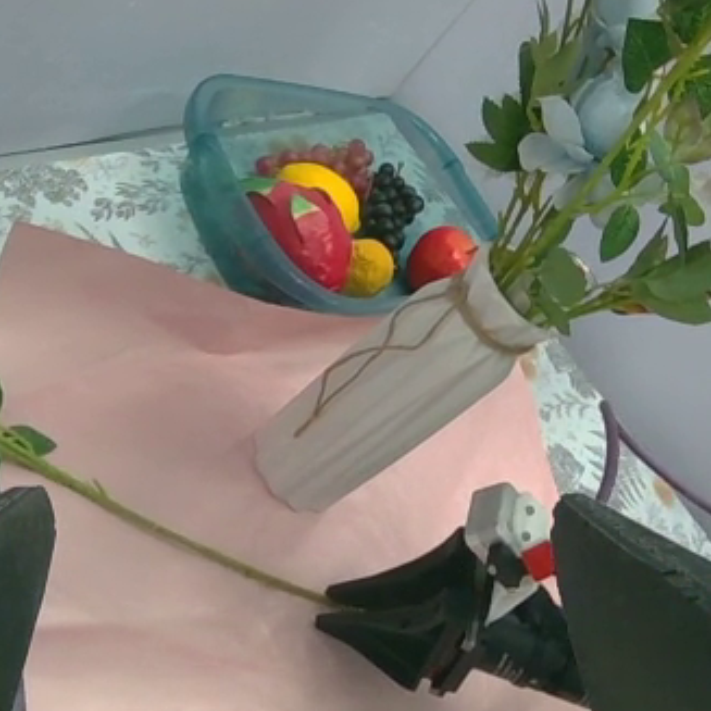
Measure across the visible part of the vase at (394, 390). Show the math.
Actual size ≈ 8.1 cm
Edge pixels: (357, 342), (429, 436)
Apparent size = √((429 - 357)² + (436 - 342)²) = 118 px
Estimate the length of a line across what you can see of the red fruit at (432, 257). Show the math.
Actual size ≈ 7.6 cm
Edge pixels: (407, 270), (473, 237)
Apparent size = √((473 - 407)² + (270 - 237)²) = 74 px
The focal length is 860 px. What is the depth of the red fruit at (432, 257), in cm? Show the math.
Depth = focal length · actual size / apparent size = 860 · 7.6 / 74 = 88.3 cm
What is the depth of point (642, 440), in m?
1.07
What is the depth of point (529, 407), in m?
0.91
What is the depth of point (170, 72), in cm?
72.3
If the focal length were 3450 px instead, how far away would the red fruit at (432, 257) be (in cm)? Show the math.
Depth = focal length · actual size / apparent size = 3450 · 7.6 / 74 = 354.3 cm
